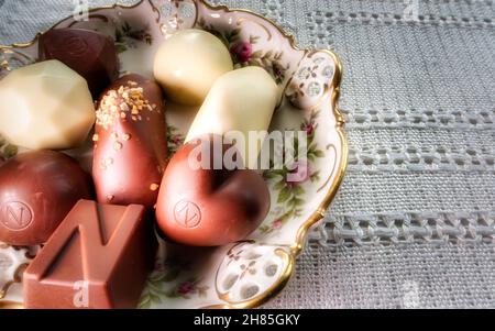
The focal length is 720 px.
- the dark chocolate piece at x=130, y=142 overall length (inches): 1.5
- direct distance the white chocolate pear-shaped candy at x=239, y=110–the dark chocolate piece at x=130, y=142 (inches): 1.4
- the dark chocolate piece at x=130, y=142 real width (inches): 0.9
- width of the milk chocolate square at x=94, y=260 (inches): 1.1
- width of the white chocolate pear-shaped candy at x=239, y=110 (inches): 0.8
